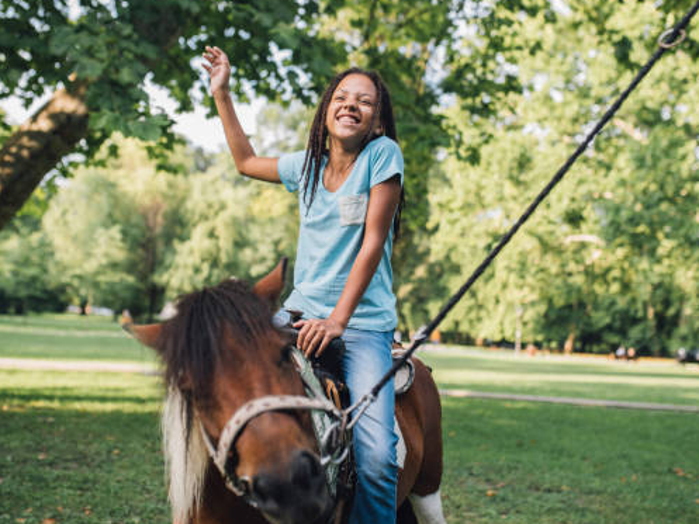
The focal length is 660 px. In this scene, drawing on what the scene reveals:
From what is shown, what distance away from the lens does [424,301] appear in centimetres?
5704

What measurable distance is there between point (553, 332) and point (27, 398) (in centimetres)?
4956

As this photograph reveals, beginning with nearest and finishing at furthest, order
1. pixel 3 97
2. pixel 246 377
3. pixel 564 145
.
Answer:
pixel 246 377
pixel 3 97
pixel 564 145

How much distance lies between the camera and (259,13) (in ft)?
24.3

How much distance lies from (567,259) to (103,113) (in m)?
33.9

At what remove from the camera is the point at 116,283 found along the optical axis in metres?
42.1

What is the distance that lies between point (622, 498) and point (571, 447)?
10.3 feet

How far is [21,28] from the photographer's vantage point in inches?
286

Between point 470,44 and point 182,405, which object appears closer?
point 182,405

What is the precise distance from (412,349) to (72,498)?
17.5 feet

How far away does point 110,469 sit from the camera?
306 inches

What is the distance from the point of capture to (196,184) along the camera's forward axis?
144 feet

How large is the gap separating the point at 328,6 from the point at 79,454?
7006 millimetres

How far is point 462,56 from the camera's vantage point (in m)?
12.3

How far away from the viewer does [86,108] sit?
798 cm

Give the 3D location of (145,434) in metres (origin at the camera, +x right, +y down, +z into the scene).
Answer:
(-3.15, 2.67, 10.18)

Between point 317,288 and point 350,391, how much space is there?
17.6 inches

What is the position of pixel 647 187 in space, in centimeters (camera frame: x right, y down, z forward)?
(1208, -302, 2658)

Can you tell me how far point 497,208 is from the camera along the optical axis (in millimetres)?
36053

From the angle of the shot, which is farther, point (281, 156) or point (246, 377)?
point (281, 156)

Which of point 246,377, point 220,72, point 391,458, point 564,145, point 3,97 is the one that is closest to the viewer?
point 246,377

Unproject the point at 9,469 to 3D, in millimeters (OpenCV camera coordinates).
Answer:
(-3827, 2340, 7423)

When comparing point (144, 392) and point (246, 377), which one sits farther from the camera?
point (144, 392)
